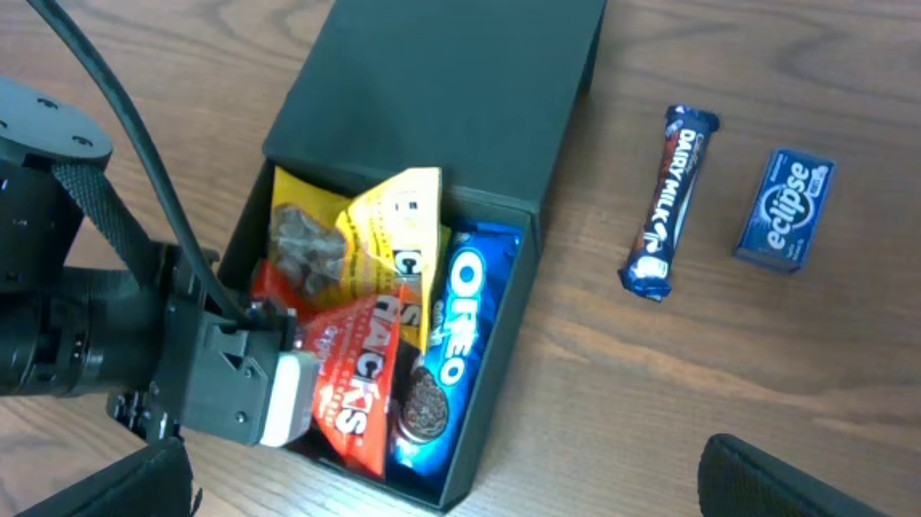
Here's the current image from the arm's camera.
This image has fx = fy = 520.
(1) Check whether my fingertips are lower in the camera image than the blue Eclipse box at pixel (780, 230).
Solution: Yep
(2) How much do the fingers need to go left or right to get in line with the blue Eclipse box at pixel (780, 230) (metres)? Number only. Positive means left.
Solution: -0.220
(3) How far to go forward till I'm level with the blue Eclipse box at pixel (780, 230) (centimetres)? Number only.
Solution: 24.9
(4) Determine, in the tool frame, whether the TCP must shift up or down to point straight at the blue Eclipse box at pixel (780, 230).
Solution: down
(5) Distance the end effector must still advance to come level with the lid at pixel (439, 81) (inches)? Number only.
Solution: 12.1
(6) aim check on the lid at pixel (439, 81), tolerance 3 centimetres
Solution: Nope
